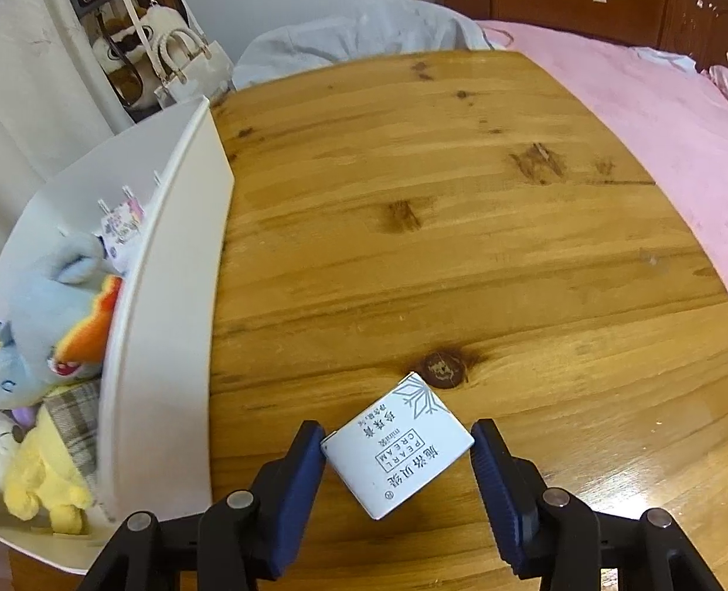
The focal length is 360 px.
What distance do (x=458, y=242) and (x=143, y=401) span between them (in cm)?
19.4

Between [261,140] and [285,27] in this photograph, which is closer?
[261,140]

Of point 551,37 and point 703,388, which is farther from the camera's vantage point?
point 551,37

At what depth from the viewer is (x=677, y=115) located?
19.75 inches

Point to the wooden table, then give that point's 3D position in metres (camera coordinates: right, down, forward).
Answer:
(512, 273), at (0.088, -0.014, 0.204)

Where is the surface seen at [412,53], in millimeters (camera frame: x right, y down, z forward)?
(55, -326, 407)

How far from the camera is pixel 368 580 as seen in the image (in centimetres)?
13.1

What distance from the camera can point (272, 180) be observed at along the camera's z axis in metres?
0.291

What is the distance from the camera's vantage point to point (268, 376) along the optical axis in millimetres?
196

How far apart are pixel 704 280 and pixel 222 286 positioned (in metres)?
0.344

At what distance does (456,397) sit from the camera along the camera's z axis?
0.172m

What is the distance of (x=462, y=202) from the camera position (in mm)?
241

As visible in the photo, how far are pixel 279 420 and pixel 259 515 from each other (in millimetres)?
112

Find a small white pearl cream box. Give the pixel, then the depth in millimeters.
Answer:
(401, 444), 104 millimeters

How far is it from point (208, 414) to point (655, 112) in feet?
2.878

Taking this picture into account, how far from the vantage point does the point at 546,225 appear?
0.219 meters

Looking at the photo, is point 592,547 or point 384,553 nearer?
point 592,547

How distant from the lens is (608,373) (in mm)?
161

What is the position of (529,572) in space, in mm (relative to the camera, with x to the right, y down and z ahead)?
(35, 60, 56)
